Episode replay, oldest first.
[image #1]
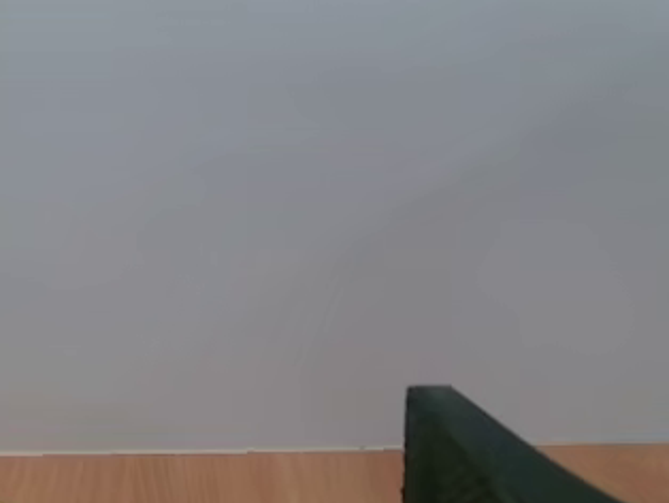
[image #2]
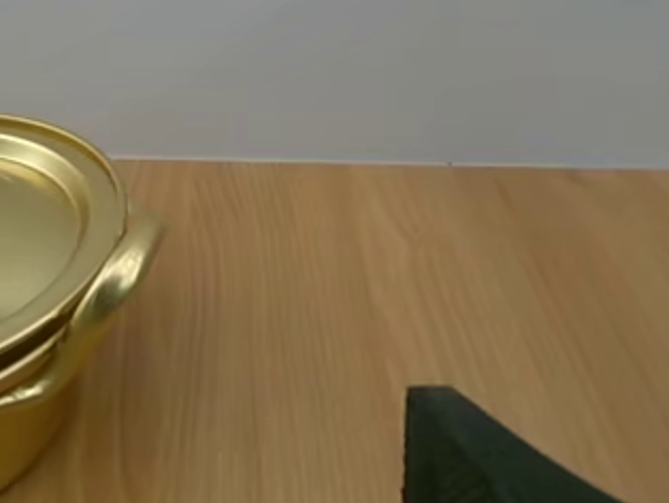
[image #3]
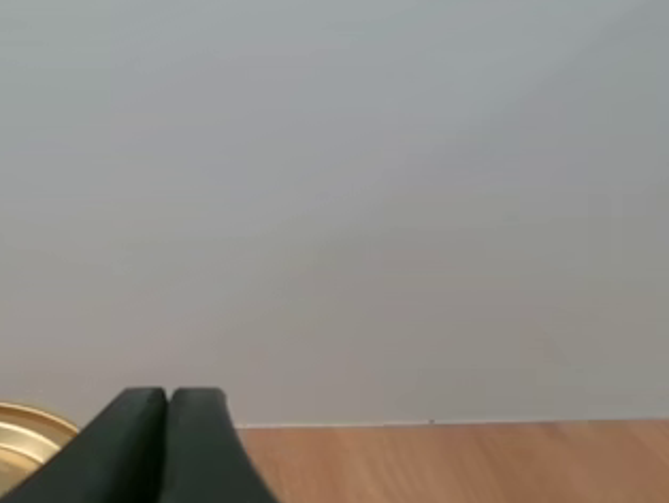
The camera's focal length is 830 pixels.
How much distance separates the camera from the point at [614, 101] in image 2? 49.8 cm
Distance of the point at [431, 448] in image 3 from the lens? 50.5 cm
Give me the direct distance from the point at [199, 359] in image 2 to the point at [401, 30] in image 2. 22.3 cm
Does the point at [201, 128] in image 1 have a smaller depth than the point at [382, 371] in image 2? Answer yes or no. no
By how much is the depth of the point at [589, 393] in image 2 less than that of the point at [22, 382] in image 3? 14.4 cm
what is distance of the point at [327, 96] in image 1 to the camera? 44.9 cm
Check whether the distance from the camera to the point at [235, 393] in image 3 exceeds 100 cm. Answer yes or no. no
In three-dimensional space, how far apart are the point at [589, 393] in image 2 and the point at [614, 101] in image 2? 21.7 cm
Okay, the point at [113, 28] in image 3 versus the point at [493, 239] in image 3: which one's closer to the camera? the point at [113, 28] in image 3
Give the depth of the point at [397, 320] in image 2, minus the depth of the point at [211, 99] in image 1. -5.9 cm
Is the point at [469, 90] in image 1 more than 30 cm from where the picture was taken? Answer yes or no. yes
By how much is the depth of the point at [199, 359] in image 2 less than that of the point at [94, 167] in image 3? 10.6 cm
